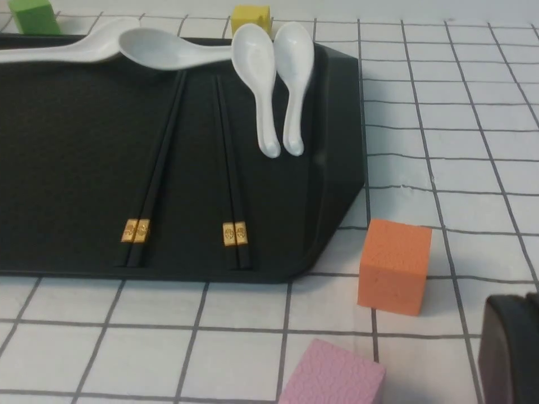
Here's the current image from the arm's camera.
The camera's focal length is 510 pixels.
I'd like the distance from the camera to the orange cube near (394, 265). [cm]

Approximately 24.6 cm.

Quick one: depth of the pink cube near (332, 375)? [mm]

That's 208 mm.

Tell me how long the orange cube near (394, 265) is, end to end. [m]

That's around 0.046 m.

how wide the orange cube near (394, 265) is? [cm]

3.2 cm or so.

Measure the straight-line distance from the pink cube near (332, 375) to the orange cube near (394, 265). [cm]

Somewhere around 6.4 cm.

